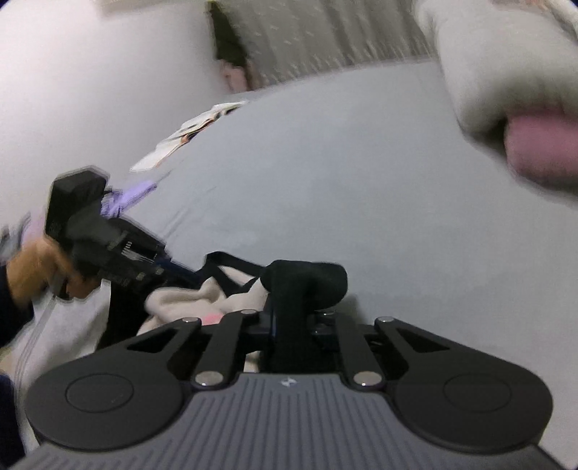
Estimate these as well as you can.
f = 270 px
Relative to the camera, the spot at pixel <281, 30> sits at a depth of 1.9 meters.
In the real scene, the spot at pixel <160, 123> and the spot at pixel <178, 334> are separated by 2.2 meters, point to point.
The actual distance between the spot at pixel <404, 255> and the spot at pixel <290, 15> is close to 2.4 meters.
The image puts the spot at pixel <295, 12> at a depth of 1.7 meters.
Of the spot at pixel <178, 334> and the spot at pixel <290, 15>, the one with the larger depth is the spot at pixel <290, 15>.
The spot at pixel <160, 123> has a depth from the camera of 1.8 meters.
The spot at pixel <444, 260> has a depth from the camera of 0.2 meters.
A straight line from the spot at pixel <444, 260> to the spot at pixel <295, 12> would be 2.4 meters long.
